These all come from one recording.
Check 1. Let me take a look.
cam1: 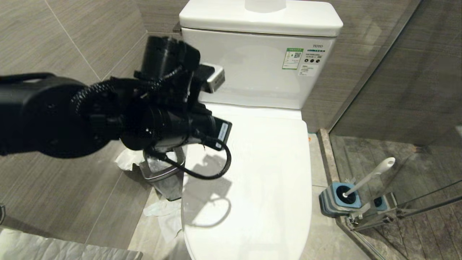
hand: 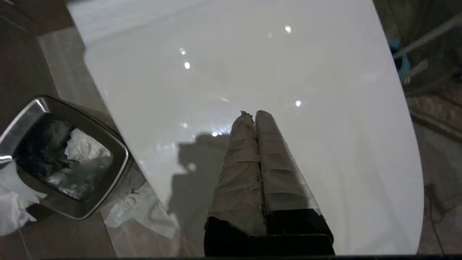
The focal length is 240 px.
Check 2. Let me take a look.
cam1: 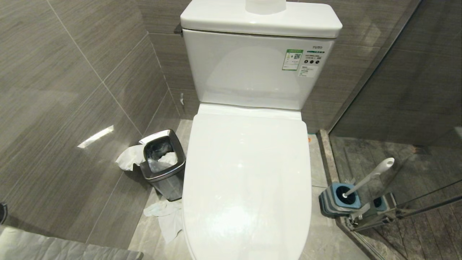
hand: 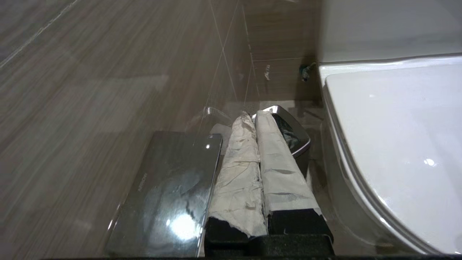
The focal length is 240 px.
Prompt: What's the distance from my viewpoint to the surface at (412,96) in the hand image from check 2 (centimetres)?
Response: 57.9 cm

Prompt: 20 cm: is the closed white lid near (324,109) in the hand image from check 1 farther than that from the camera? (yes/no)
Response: yes

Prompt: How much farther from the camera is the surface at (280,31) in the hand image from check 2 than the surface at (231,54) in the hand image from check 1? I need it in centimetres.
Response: 66.8 cm

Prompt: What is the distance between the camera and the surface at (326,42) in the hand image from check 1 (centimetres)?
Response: 31.6 cm

